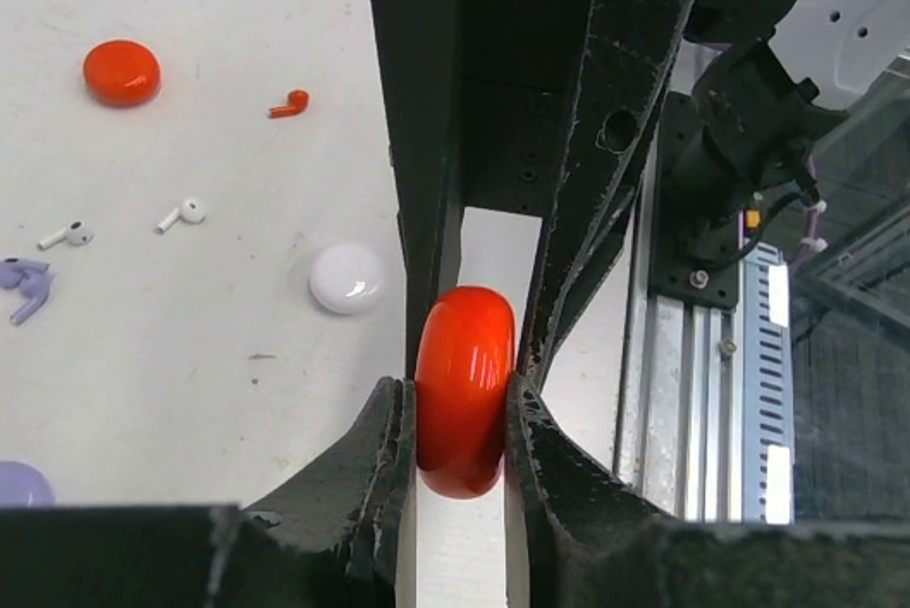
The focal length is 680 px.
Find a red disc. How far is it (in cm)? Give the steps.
Position in the image: (467, 348)
Edge pixels: (449, 496), (473, 288)
Size in the image = sqrt((473 - 449)**2 + (496 - 288)**2) = 209 px
Real size ~ 4.6 cm
Depth = focal length * real size / size in the image = 680 * 4.6 / 209 = 15.0 cm
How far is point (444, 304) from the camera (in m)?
0.151
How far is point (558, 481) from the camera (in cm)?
8.8
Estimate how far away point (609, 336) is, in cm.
47.8
